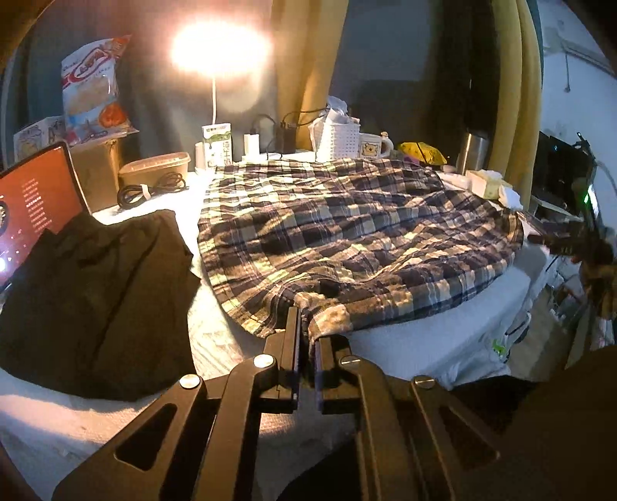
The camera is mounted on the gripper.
the depth at pixel (398, 346)?
Approximately 15.8 centimetres
Camera distance of pixel (375, 202)?
Approximately 32.6 centimetres
closer to camera: pixel (218, 294) or pixel (347, 75)?
Pixel (218, 294)
What's the depth to pixel (178, 118)?
Approximately 42.7 centimetres
Is pixel (354, 257) nearer to the point the photo was taken from than pixel (398, 399)? Yes or no?
No
If you measured straight from pixel (375, 202) to pixel (218, 294) with a ruler, what would you get?
Approximately 24.4 centimetres
Pixel (398, 399) is how far from pixel (398, 346)?
Approximately 10.6 centimetres
